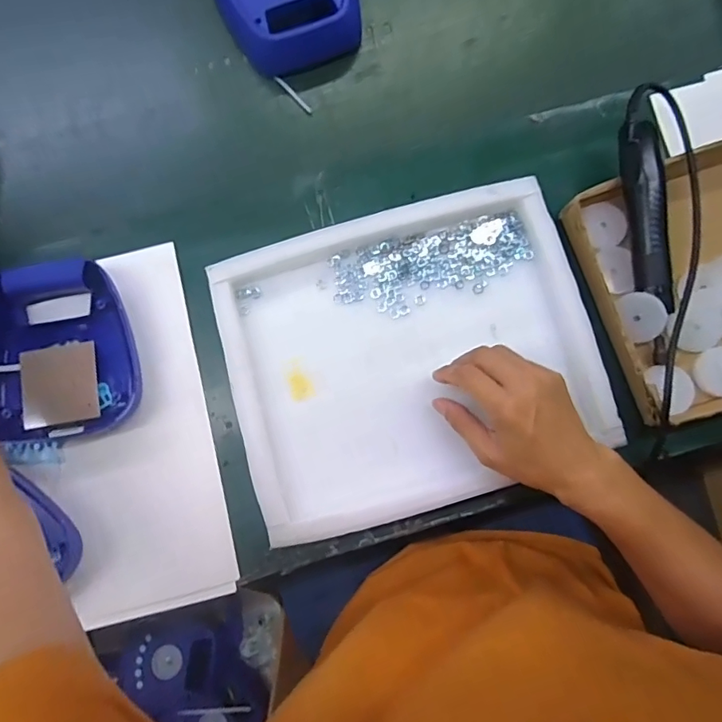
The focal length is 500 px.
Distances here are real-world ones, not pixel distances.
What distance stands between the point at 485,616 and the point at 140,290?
0.473 metres

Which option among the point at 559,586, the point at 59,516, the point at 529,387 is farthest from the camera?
the point at 559,586

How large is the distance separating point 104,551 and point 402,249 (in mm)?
438

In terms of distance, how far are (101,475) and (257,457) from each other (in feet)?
0.590

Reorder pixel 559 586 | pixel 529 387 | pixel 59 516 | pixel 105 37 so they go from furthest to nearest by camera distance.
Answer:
pixel 105 37, pixel 559 586, pixel 59 516, pixel 529 387

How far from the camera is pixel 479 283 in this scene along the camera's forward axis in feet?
1.720

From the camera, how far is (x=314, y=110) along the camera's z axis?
1.899 feet

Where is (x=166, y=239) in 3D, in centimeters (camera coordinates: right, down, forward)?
(-21.7, -13.5, 55.3)

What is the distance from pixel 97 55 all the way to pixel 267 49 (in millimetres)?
234

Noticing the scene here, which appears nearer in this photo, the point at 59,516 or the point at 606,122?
the point at 59,516

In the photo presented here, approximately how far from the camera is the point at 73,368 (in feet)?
1.660

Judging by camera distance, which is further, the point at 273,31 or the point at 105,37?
the point at 105,37

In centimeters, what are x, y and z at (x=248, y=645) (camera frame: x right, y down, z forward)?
(-20.1, 50.7, 88.5)

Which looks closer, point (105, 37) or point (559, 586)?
point (559, 586)

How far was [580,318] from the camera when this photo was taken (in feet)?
1.623

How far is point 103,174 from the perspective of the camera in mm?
584

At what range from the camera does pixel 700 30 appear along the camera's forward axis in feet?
2.024

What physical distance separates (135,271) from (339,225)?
222 mm

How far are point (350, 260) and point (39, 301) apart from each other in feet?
1.084

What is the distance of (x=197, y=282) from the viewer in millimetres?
548

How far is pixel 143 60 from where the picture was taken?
612 millimetres

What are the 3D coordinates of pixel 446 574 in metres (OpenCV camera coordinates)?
(0.098, 0.244, 0.568)

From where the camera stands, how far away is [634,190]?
20.00 inches
